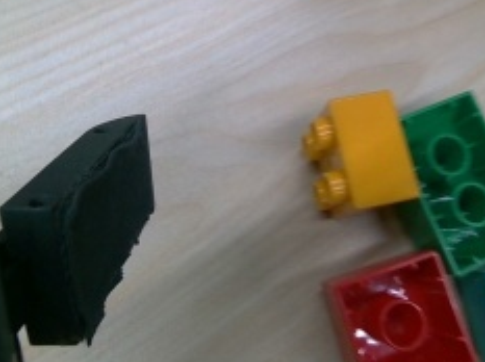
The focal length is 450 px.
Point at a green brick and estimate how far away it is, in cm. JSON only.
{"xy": [448, 227], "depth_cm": 13.4}
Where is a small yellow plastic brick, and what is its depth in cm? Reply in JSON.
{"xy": [354, 138], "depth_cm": 12.5}
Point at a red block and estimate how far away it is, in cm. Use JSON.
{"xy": [400, 325], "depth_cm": 12.5}
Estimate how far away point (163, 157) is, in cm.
15.0
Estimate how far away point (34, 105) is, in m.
0.15
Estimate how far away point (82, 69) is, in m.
0.15
